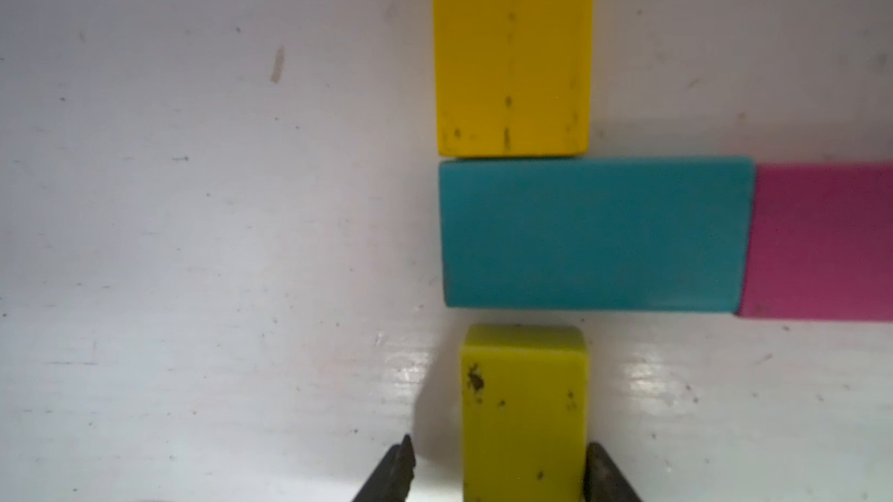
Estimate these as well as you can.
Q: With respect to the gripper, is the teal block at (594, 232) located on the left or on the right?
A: The answer is right.
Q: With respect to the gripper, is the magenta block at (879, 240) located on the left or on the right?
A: The answer is right.
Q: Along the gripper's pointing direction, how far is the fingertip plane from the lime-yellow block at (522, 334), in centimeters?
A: That'd be 0.7 centimeters.
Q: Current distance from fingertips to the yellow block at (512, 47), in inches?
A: About 3.6 inches.
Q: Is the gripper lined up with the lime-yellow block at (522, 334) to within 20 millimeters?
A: nope
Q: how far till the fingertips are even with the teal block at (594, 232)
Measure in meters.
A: 0.005 meters forward.
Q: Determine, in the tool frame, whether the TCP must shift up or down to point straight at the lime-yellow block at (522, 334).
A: It's up in the gripper's frame.
